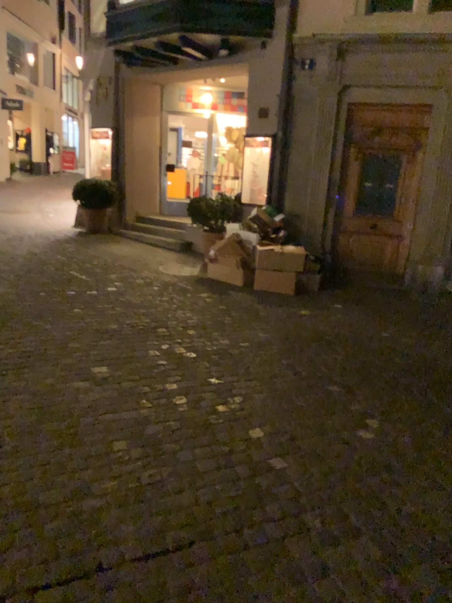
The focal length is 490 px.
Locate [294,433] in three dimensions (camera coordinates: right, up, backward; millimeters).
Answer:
(393, -786, -2793)

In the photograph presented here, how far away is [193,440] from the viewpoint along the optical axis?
262cm

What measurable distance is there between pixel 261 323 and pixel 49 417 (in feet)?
8.35

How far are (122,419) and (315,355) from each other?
6.37ft

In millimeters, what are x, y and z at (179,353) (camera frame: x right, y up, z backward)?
(-361, -456, -3844)

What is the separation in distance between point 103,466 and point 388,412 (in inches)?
73.3

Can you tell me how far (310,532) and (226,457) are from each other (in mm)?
619

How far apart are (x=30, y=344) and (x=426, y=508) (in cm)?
295

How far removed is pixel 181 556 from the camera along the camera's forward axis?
1811mm

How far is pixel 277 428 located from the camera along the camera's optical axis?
2832mm

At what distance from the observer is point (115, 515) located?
1.99 meters

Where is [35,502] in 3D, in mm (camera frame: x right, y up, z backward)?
(-782, -851, -2027)

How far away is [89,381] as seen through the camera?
321cm

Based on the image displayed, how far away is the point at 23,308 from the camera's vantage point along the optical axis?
15.3ft

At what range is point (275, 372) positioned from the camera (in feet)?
12.1

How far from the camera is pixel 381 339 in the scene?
476 centimetres

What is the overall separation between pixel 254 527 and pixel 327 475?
1.83ft

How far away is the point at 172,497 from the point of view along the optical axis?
2.14m
